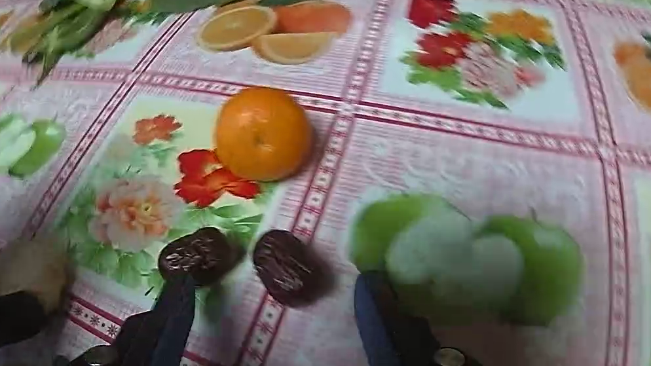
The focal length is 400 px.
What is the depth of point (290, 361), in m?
0.117
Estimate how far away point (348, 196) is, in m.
0.148
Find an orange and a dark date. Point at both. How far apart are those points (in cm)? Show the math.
Orange: pixel (264, 133), depth ~ 13.8 cm
Dark date: pixel (293, 272), depth ~ 11.9 cm
Offset across the image ~ 4.5 cm
Depth offset = 13.8 - 11.9 = 1.9 cm
Total distance = sqrt(offset across the image**2 + depth offset**2) = sqrt(4.5**2 + 1.9**2) = 4.9 cm
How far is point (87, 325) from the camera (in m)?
0.134
